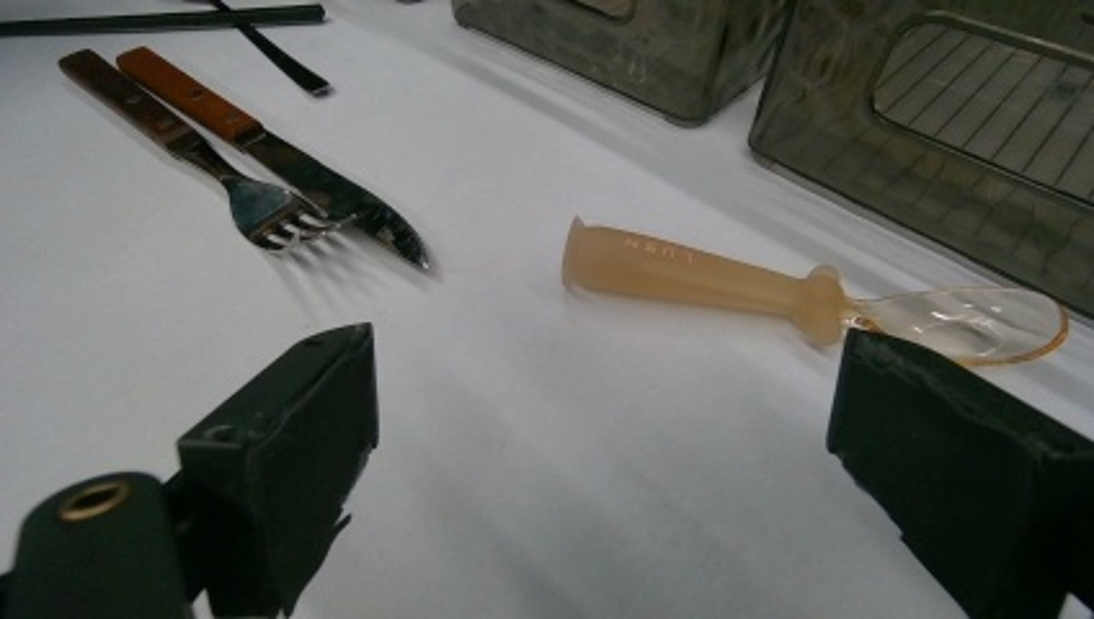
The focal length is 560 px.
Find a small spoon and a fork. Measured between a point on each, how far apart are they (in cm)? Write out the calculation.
Small spoon: pixel (989, 326), depth ≈ 15.7 cm
Fork: pixel (279, 220), depth ≈ 18.8 cm
Difference across the image ≈ 21.8 cm
Depth difference = 18.8 - 15.7 = 3.1 cm
Total distance = √(difference across the image² + depth difference²) = √(21.8² + 3.1²) = 22.0 cm
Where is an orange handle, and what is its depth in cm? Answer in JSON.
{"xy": [143, 65], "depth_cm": 24.5}
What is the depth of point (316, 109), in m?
0.24
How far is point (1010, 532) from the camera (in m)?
0.06
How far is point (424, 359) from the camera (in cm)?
15.6
